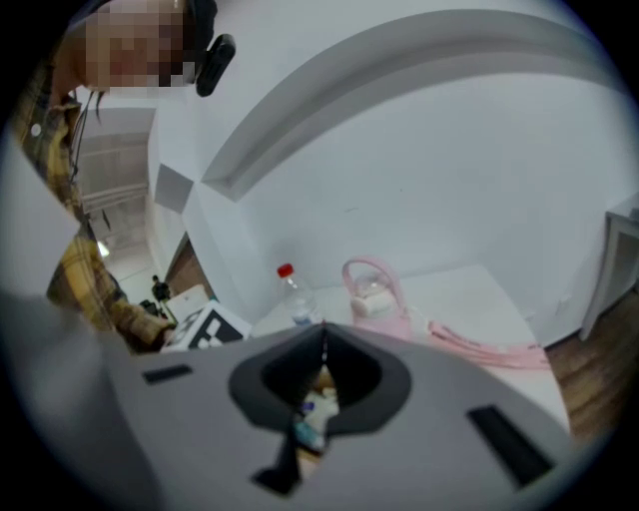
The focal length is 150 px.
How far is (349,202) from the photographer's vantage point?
479 millimetres

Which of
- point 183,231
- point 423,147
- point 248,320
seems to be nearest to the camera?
point 423,147

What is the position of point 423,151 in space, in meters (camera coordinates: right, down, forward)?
(0.286, -0.285, 0.330)

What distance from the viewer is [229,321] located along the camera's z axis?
0.148m

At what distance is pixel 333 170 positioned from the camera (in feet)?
1.512

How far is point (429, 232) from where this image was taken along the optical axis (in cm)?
40.0

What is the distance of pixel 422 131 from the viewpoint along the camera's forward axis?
1.010 ft

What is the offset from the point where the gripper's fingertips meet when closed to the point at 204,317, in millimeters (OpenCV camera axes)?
(-113, 14, 17)

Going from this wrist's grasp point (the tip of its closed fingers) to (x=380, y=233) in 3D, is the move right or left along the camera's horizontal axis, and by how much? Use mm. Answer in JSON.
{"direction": "right", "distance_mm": 198}

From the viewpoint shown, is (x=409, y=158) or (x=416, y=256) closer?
(x=409, y=158)

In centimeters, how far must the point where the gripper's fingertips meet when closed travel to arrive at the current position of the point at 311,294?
19.7

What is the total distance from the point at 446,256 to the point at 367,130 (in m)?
0.460

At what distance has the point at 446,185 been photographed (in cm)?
33.4

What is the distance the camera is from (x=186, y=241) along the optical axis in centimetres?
113.7

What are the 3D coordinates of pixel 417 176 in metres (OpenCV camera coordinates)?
(0.274, -0.218, 0.363)

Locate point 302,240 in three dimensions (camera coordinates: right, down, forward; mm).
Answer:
(-82, -50, 615)

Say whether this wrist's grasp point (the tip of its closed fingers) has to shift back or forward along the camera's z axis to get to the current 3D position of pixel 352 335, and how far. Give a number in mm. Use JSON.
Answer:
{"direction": "back", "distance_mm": 22}

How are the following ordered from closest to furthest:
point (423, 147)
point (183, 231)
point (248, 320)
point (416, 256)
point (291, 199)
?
point (423, 147) → point (416, 256) → point (291, 199) → point (248, 320) → point (183, 231)

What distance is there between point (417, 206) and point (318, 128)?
1.349 feet

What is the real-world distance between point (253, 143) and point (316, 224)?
0.436 m

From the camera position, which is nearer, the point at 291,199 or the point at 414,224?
the point at 414,224

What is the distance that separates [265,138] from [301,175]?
0.807ft

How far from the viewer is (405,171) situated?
0.373 meters

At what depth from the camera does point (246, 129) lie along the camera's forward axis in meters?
0.412

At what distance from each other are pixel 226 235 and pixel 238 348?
73.1 centimetres

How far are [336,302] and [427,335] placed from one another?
29.7 cm

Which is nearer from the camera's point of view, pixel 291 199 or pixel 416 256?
pixel 416 256
